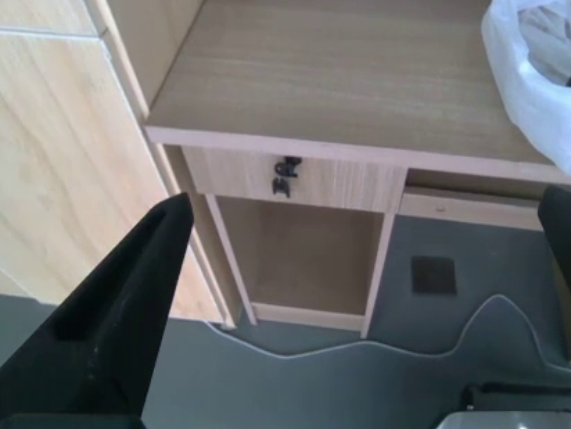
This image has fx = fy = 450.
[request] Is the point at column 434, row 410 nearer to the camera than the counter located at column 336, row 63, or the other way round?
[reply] The counter located at column 336, row 63.
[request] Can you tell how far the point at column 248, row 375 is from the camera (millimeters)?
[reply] 1080mm.
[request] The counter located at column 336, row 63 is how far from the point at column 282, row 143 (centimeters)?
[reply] 15.5cm.
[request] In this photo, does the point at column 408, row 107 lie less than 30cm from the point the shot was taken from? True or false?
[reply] False.
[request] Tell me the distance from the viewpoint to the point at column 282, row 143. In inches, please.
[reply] 21.2in.
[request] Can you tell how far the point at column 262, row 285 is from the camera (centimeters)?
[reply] 106.6cm.
